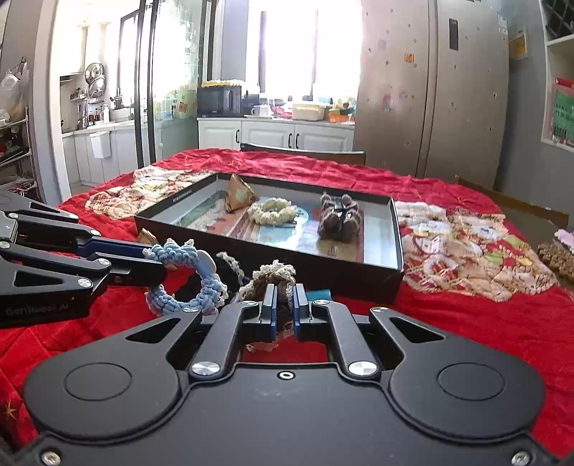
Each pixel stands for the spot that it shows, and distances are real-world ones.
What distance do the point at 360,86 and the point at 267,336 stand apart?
1538 mm

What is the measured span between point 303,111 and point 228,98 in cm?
63.8

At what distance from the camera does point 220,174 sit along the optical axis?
19.34 inches

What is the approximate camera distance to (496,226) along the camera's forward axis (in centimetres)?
41.5

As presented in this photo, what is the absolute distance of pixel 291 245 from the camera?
332 mm

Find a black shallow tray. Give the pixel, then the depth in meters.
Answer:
(359, 278), 0.241 meters

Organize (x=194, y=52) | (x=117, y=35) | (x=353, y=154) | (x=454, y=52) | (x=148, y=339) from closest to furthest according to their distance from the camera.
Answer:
(x=148, y=339)
(x=353, y=154)
(x=454, y=52)
(x=194, y=52)
(x=117, y=35)

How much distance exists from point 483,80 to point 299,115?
53.68 inches

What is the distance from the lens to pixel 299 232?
362 mm

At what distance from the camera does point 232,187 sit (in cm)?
41.8

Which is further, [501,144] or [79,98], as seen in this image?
[79,98]

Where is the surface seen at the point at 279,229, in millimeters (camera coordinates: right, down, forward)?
(-8, 6, 368)

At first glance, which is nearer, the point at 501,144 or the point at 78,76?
the point at 501,144

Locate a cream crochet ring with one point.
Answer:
(273, 211)

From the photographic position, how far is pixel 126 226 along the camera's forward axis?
1.203 ft

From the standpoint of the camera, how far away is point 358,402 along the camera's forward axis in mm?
44

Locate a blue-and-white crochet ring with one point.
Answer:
(187, 283)

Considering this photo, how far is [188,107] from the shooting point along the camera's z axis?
2181 millimetres

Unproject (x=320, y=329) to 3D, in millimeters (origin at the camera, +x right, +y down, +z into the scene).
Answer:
(12, 37, 89)

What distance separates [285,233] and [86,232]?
0.834 ft

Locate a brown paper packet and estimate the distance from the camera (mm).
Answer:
(239,197), 416 mm
